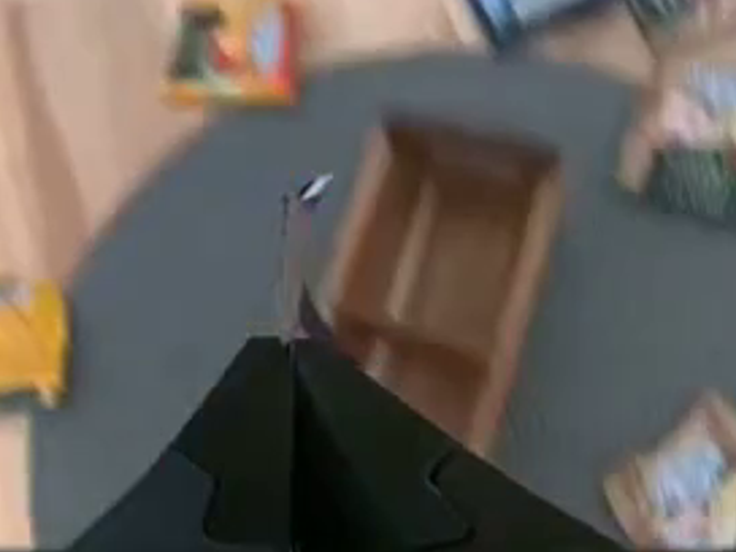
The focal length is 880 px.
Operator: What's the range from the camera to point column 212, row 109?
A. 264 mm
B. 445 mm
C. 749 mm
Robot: B.
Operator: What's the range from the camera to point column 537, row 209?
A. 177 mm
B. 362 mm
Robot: B.
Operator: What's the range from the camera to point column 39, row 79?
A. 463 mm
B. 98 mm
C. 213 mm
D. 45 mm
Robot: A.
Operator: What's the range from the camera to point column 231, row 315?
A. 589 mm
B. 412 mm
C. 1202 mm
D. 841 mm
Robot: B.
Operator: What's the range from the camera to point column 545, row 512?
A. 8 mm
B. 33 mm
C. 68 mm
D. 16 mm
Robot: C.
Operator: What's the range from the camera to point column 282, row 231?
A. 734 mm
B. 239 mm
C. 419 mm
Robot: C.
